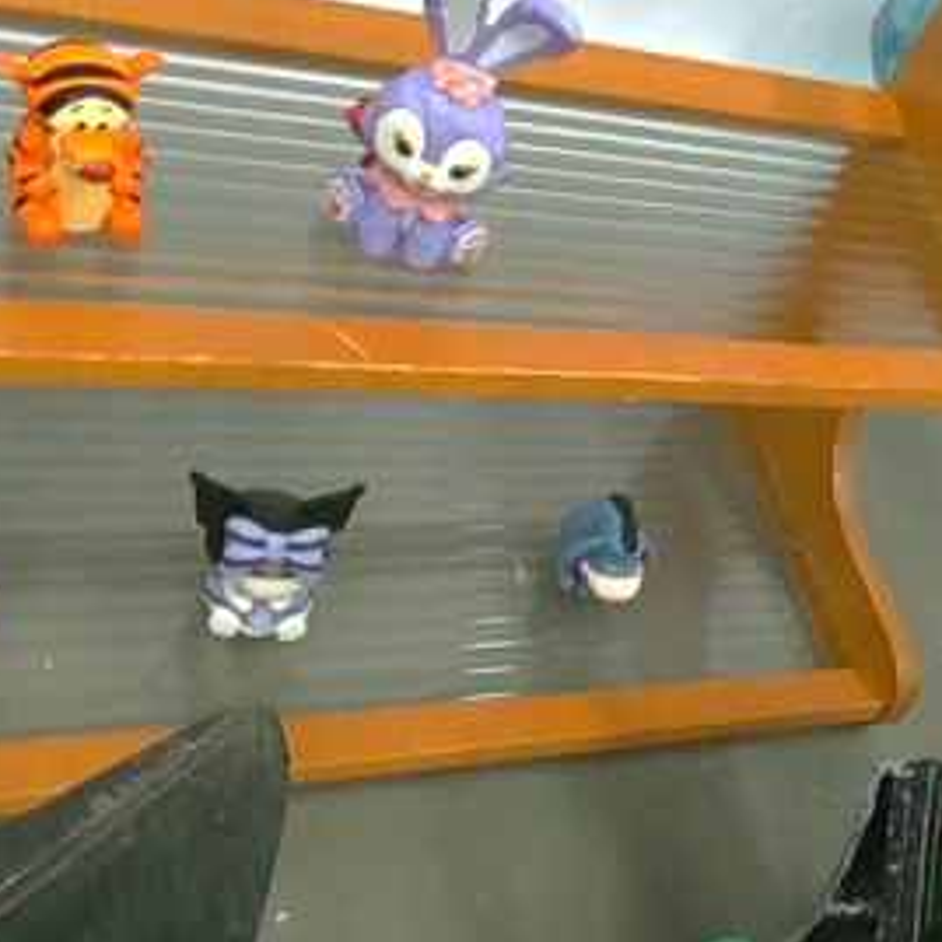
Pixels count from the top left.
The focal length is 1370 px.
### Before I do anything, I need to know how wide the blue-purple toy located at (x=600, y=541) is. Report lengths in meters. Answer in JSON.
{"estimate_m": 0.035}

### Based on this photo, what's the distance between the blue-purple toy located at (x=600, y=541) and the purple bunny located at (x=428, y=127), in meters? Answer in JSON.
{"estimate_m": 0.179}

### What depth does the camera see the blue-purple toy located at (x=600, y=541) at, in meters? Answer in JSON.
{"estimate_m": 0.474}

